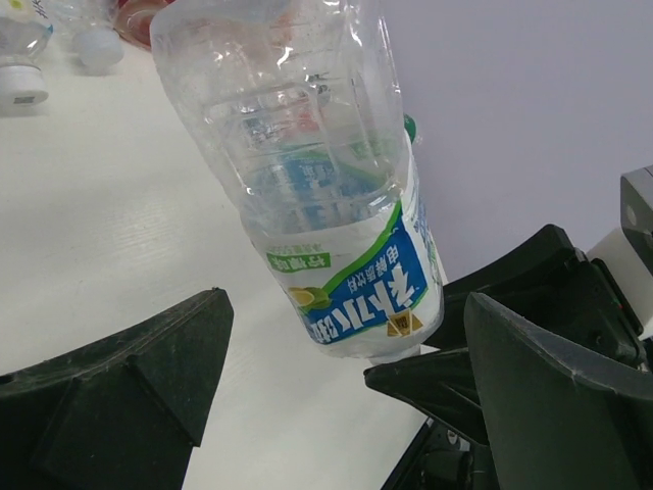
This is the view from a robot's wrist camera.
Could you estimate how far the spot at x=438, y=121 is from the camera? Measure in millimetres. Use a full sentence.
From the lens, the spot at x=438, y=121 is about 720 mm away.
At which pixel can you see a bottle, and how far away, in millimetres? (Use "can't see it" if it's out of view.)
x=330, y=195, 141 mm
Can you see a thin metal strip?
no
